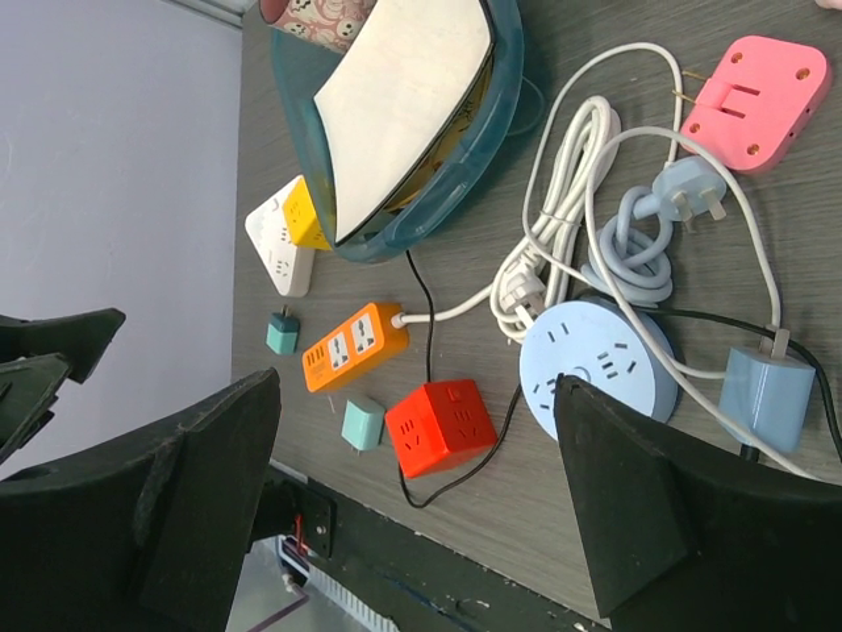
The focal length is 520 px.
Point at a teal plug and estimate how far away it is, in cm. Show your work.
Position in the image: (363, 414)
Opposite edges: (359, 449), (367, 398)
Apparent size = √((367 − 359)² + (449 − 398)²) = 52 px
Real size ≈ 5.2 cm
Depth = focal length × real size / apparent size = 520 × 5.2 / 52 = 52.0 cm
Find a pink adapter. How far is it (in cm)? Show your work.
Position in the image: (767, 86)
Opposite edges: (716, 68), (801, 128)
Apparent size = √((801 − 716)² + (128 − 68)²) = 104 px
Real size ≈ 5.8 cm
Depth = focal length × real size / apparent size = 520 × 5.8 / 104 = 29.0 cm
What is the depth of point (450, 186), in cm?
36.2
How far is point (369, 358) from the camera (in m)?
0.517
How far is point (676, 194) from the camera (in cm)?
28.8
